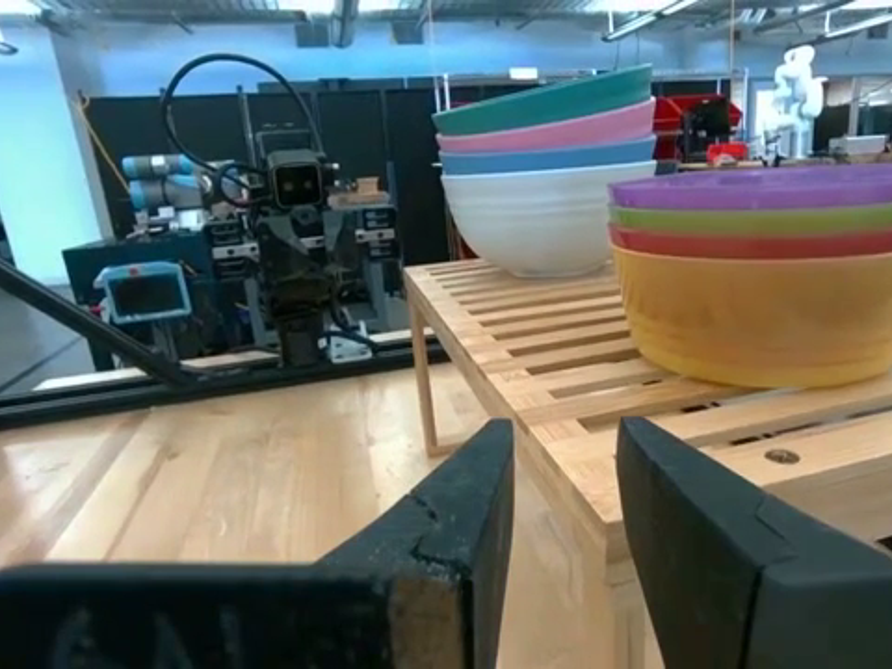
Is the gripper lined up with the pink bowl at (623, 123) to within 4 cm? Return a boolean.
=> False
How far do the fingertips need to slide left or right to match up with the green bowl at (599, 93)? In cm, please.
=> From here, 4.4 cm to the right.
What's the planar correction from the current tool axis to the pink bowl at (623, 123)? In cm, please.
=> Go 6.0 cm to the right and 4.9 cm up.
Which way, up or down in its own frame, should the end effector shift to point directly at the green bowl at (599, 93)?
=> It's up.
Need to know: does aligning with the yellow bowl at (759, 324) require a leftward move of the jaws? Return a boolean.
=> False
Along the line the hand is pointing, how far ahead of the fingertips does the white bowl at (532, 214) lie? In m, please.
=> 0.255 m ahead.
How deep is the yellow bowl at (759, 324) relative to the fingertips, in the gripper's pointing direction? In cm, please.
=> 9.0 cm ahead.
